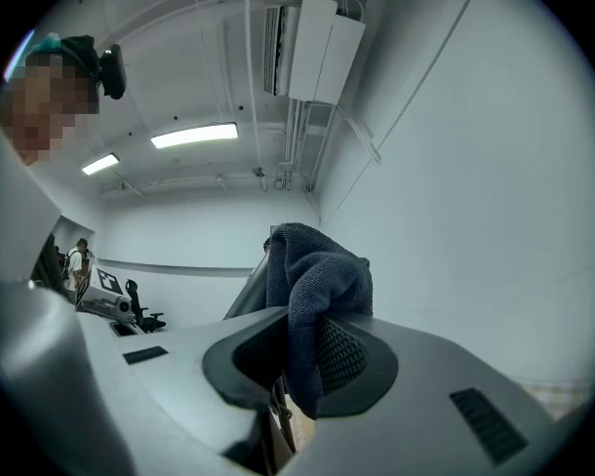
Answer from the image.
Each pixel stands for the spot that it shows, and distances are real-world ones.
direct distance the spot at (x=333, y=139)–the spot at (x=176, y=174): 3.08 m
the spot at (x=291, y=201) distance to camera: 2.93 m
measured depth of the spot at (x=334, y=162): 1.92 m
